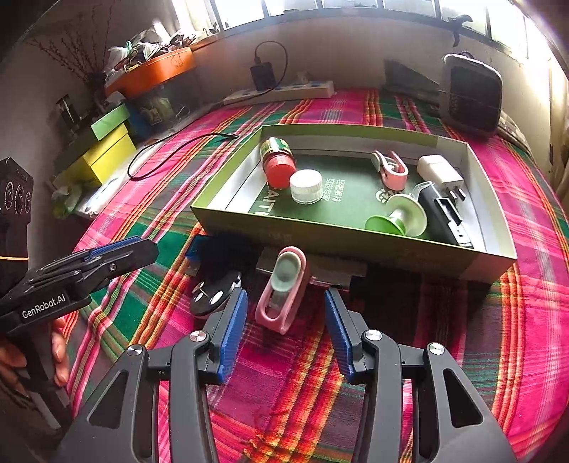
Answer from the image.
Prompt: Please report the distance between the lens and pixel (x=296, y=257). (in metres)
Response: 0.12 m.

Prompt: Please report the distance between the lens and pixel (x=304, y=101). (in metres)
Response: 0.38 m.

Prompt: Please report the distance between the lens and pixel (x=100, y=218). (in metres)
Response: 0.28 m.

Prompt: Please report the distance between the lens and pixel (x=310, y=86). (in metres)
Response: 0.38 m.

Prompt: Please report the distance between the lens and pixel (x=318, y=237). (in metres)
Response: 0.13 m.

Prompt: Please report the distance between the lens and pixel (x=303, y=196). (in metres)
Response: 0.18 m.

